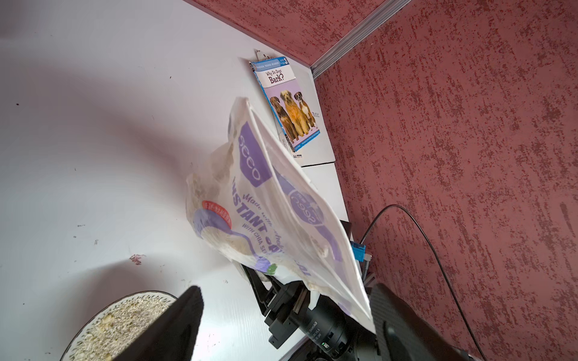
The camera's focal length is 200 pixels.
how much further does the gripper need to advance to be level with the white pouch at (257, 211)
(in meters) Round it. 0.05 m.
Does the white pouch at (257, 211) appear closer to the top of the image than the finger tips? Yes.
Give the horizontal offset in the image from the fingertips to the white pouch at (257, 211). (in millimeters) Left: 19 mm.
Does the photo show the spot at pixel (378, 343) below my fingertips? Yes.
